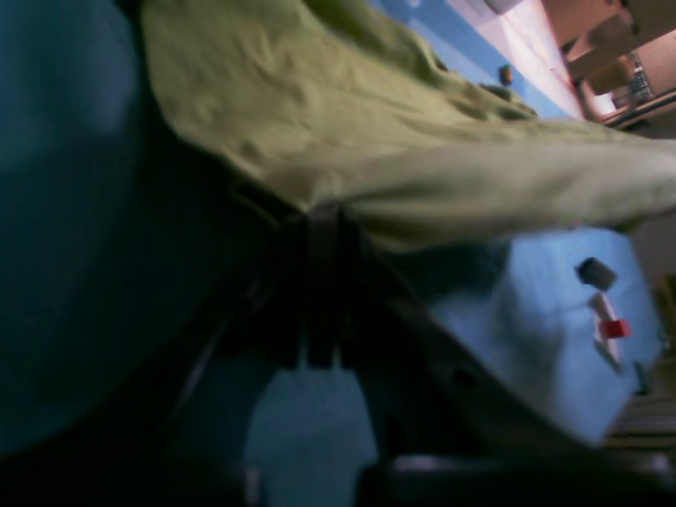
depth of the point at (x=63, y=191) Roughly 15.4 cm
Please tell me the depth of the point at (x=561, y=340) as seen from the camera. Roughly 48.9 cm
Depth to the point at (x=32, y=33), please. Roughly 16.0 cm
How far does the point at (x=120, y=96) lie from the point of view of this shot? Roughly 18.1 cm
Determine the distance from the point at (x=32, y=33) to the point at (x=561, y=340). Roughly 56.6 cm
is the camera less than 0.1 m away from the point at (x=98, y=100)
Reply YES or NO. NO
